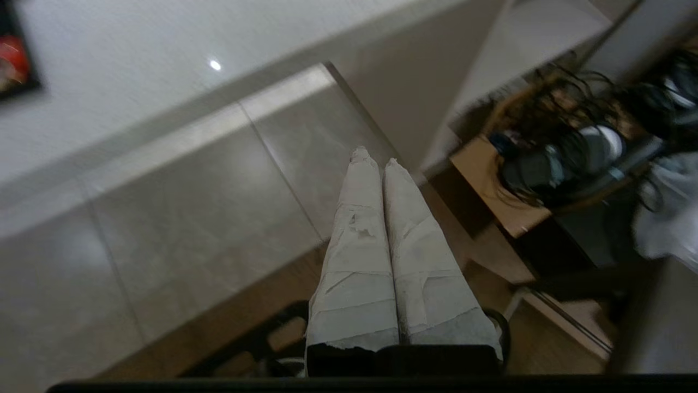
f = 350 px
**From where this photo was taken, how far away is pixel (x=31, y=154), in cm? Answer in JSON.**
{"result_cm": 30.8}

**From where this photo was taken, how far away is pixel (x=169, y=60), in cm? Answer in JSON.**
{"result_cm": 35.2}

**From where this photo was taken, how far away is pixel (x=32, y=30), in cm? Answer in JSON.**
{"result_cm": 34.9}

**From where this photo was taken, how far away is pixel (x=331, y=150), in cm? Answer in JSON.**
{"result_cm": 127.7}

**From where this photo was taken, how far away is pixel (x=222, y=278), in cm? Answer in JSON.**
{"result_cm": 112.0}

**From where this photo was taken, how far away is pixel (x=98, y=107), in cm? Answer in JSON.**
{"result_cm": 32.8}

